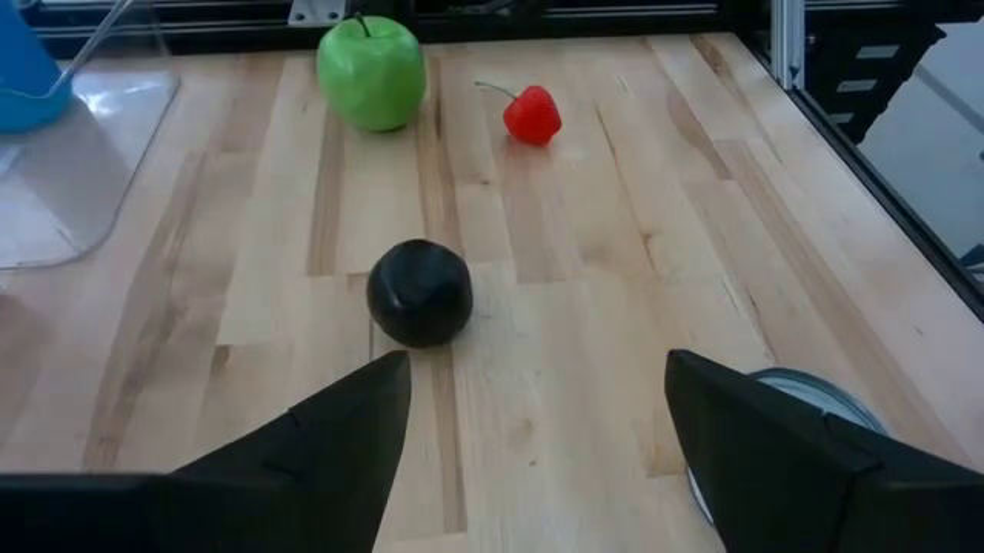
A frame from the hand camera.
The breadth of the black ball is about five centimetres.
